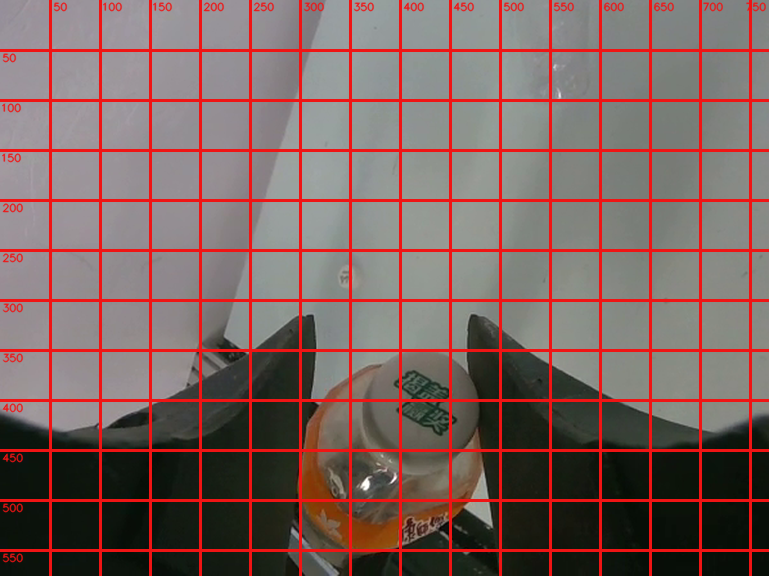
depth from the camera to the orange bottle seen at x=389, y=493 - 6.0 inches
